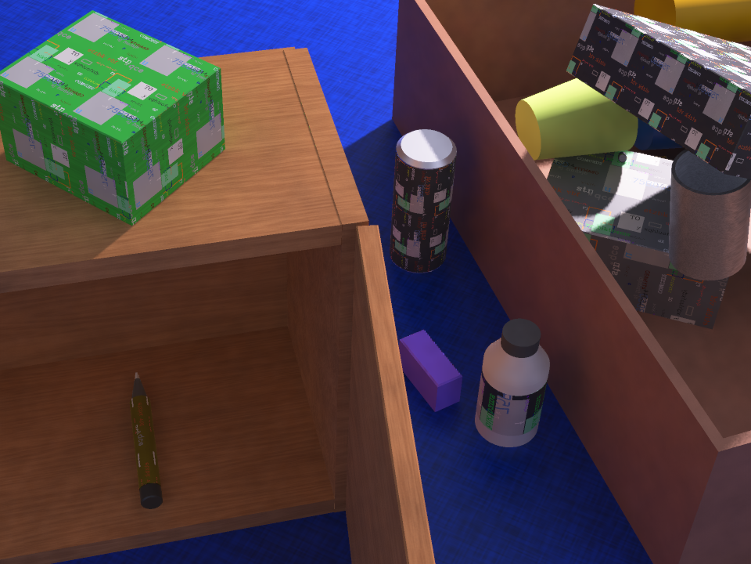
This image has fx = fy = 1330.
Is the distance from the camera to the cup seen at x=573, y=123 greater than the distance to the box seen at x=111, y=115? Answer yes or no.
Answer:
yes
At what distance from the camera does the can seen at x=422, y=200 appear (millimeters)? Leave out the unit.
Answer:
1166
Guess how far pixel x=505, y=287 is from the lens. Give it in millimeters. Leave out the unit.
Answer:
1190
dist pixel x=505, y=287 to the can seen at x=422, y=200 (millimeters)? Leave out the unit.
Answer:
111
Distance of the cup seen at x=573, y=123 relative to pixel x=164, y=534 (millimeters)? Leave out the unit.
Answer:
506
